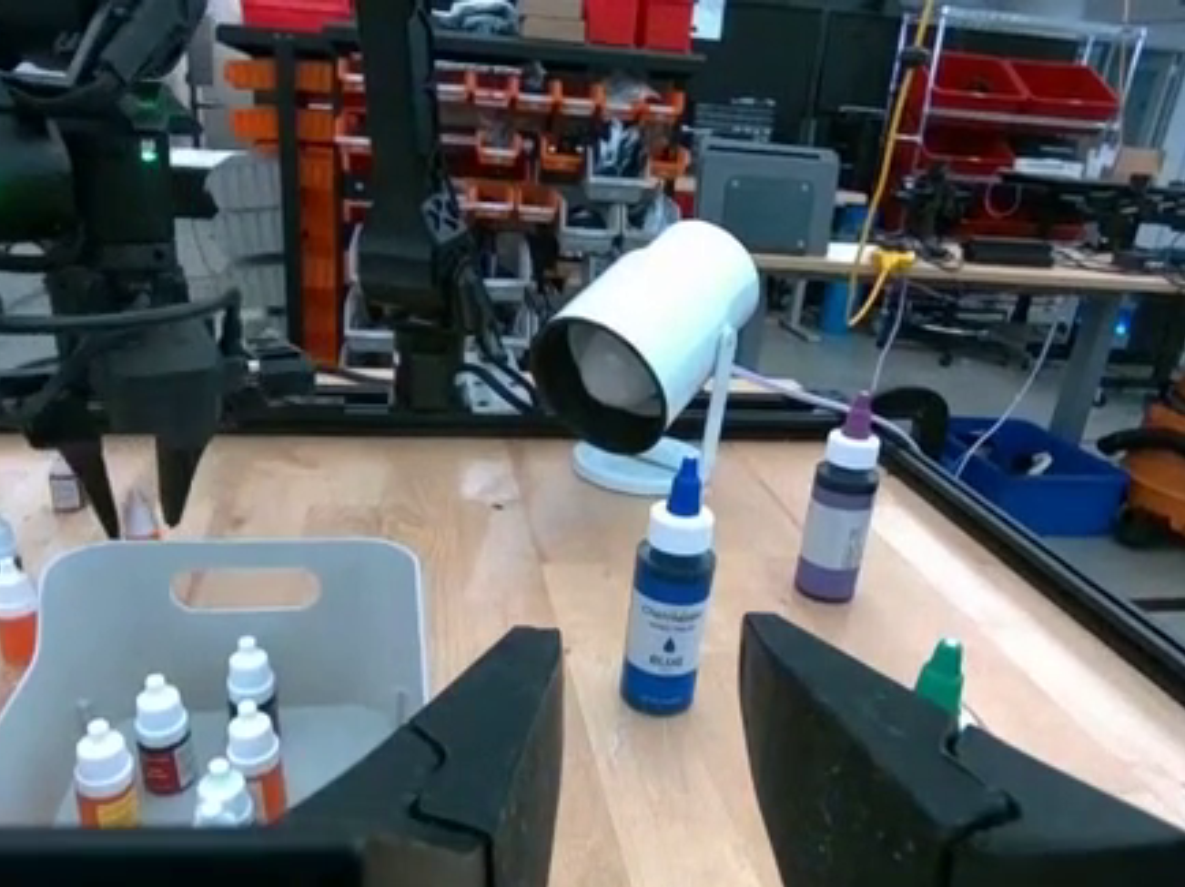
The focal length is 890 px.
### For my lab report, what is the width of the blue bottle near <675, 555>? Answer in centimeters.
About 3.1 cm, judging by the image.

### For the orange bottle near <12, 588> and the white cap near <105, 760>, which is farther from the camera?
The orange bottle, I'd say.

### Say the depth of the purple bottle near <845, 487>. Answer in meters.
Estimated at 0.455 m.

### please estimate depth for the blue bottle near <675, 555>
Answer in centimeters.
It's about 35.5 cm away.

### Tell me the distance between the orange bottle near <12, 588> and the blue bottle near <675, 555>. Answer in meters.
Somewhere around 0.281 m.

